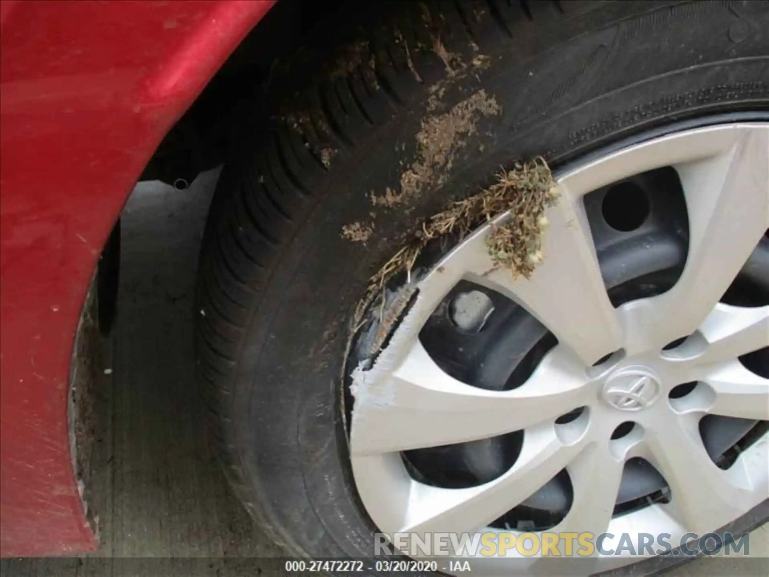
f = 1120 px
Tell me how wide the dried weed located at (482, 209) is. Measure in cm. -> ~6.2 centimeters
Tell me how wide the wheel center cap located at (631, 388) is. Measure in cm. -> ~4.6 centimeters
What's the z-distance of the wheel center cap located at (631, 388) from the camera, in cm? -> ~88.2 centimeters
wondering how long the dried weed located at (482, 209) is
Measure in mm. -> ~164 millimeters
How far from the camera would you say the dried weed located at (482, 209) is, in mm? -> ~781 millimeters
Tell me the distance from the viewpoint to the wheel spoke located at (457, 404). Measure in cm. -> ~85.6 centimeters
